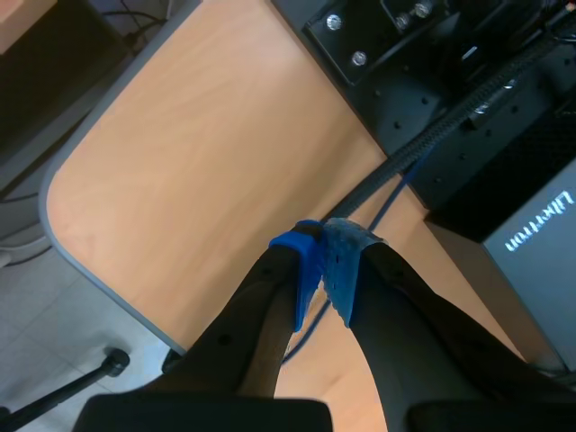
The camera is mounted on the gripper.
* **true distance point <47, 292> to point <236, 251>:** 0.940m.
* **point <506, 284> depth estimate:** 0.251m.
* **closer: point <236, 251> or point <47, 292>:** Point <236, 251>.
* **farthest of point <429, 373> and point <502, 181>:** Point <502, 181>.
* **depth of point <221, 238>:** 0.281m.
* **viewer distance to point <100, 130>:** 0.247m.
* **straight-line distance point <221, 238> to point <429, 373>:** 0.225m.
